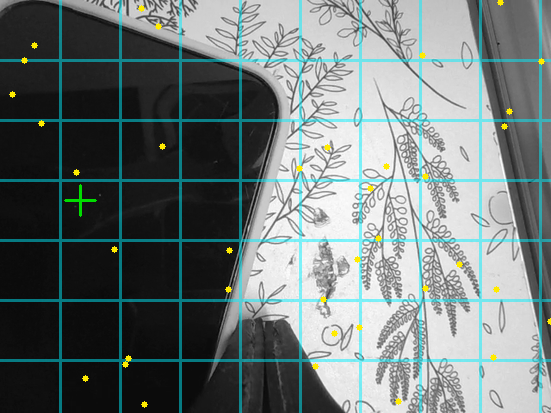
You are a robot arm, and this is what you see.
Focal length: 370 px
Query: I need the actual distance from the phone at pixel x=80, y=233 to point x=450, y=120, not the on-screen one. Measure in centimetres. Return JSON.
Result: {"value_cm": 11.3}
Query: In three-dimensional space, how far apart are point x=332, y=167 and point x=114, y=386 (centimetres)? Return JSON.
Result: {"value_cm": 8.1}
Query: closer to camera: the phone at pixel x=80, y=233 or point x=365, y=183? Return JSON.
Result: {"value": "phone at pixel x=80, y=233"}
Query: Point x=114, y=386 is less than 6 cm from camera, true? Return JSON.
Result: {"value": false}
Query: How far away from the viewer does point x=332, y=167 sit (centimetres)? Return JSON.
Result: {"value_cm": 10.9}
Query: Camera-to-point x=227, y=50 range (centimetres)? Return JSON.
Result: {"value_cm": 10.6}
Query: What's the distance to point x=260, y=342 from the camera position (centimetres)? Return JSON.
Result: {"value_cm": 8.2}
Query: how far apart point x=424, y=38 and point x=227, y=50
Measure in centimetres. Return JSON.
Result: {"value_cm": 6.4}
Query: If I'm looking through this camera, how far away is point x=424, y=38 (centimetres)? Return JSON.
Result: {"value_cm": 12.1}
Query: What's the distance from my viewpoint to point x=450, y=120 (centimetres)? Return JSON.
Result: {"value_cm": 11.9}
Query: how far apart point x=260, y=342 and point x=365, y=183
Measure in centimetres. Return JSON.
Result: {"value_cm": 5.5}
